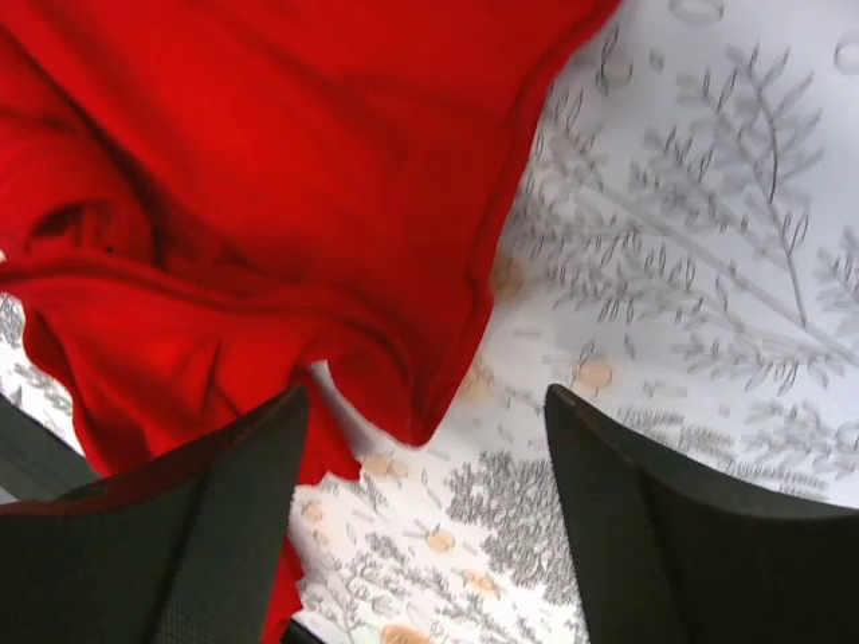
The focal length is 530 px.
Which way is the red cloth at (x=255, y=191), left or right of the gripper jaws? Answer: Left.
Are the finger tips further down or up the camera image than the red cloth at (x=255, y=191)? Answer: Down.
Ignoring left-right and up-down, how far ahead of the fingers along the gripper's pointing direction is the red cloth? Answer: 0.056 metres.
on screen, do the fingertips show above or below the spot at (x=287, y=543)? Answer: Above.
